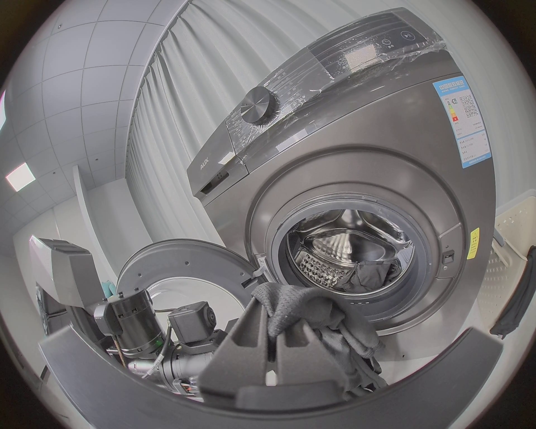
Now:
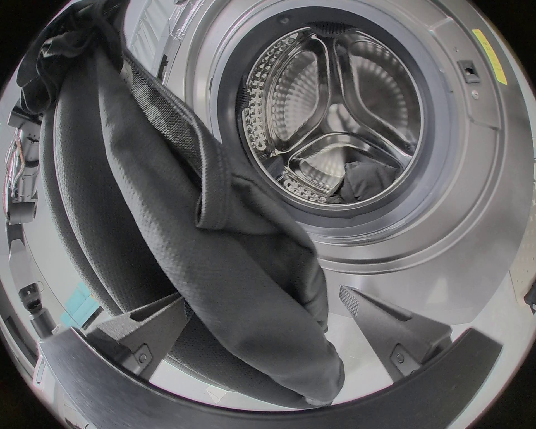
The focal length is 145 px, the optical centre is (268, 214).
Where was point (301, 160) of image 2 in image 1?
[314, 239]
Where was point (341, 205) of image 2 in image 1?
[355, 294]
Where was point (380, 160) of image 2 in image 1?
[377, 243]
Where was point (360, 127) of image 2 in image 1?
[366, 224]
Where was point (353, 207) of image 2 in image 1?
[361, 297]
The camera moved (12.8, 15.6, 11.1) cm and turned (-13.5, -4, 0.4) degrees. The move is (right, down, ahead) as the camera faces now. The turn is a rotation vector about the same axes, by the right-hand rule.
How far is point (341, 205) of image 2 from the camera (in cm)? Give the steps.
In image 1: (355, 294)
Lens distortion: too large to triangulate
Depth by eye ≈ 25.4 cm
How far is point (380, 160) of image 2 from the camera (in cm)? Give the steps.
In image 1: (377, 243)
Lens distortion: too large to triangulate
Depth by eye ≈ 33.2 cm
